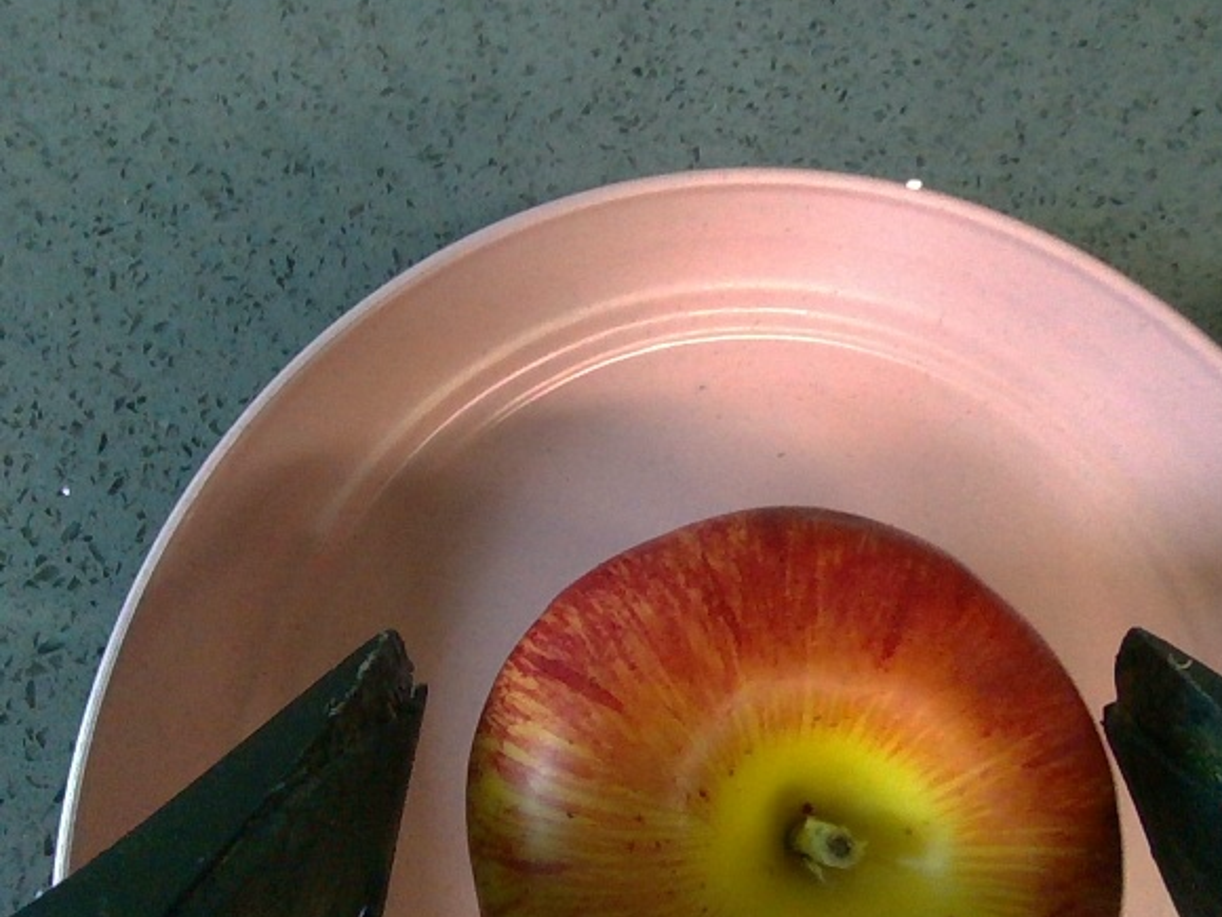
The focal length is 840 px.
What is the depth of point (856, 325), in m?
0.159
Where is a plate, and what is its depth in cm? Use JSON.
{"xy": [696, 232], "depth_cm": 15.2}
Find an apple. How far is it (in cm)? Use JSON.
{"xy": [795, 747], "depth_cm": 8.2}
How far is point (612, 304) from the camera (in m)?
0.154
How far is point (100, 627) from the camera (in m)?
0.151
